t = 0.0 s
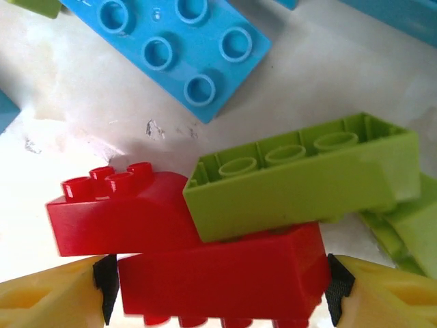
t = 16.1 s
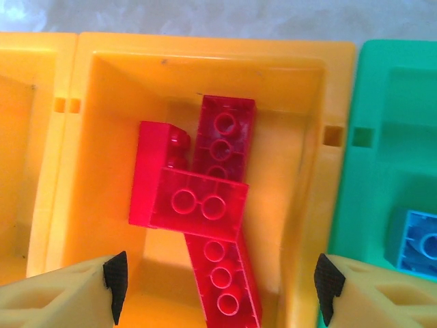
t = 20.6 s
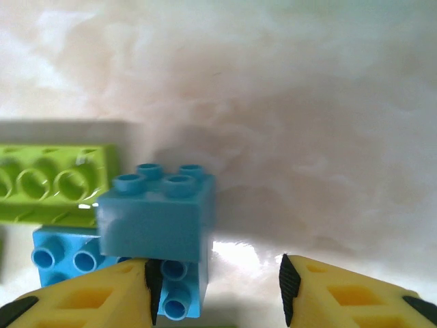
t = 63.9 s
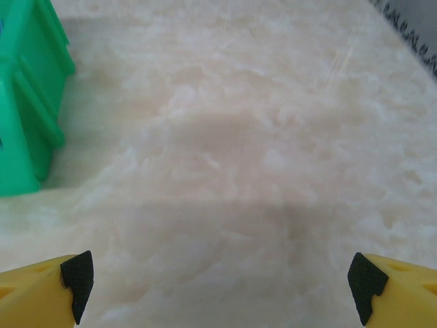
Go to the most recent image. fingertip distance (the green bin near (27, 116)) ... 159 mm.
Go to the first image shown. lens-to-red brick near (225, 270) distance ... 79 mm.
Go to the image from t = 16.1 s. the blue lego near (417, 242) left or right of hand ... Right.
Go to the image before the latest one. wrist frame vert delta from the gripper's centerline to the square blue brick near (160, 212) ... Up by 26 mm.
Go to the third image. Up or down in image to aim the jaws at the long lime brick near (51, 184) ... Up.
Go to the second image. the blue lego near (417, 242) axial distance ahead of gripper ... 37 mm.
